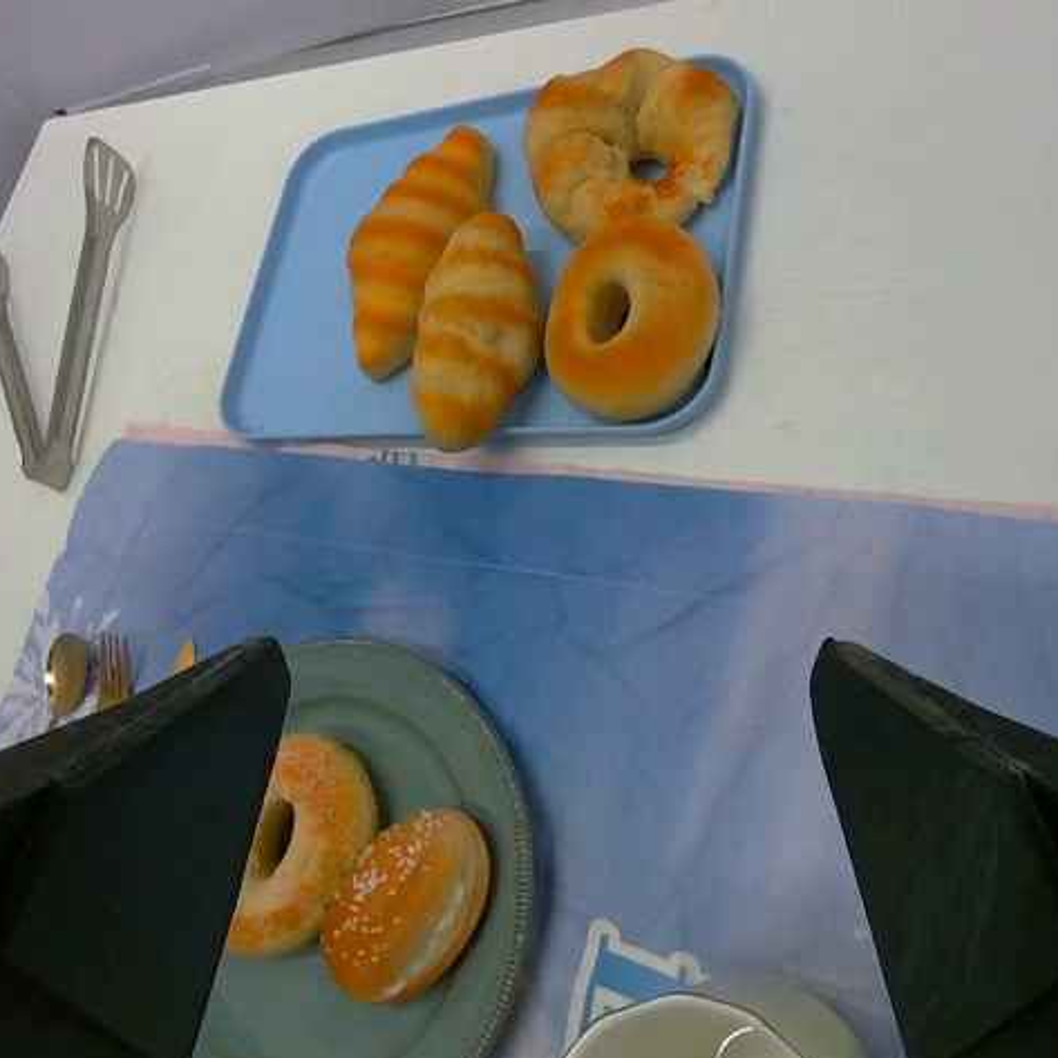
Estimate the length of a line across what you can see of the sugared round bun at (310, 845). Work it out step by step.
Physical span: about 8.8 cm
Opposite edges: (281, 952), (339, 745)
Span in pixels = sqrt((339 - 281)^2 + (952 - 745)^2) = 215 px
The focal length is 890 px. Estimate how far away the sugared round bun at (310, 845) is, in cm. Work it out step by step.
Depth = focal length * physical span / span in pixels = 890 * 8.8 / 215 = 36.4 cm
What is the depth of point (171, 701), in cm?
11.2
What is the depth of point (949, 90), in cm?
41.1
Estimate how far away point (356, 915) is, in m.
0.335
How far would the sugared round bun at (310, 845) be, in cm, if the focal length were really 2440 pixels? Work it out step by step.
Depth = focal length * physical span / span in pixels = 2440 * 8.8 / 215 = 99.9 cm
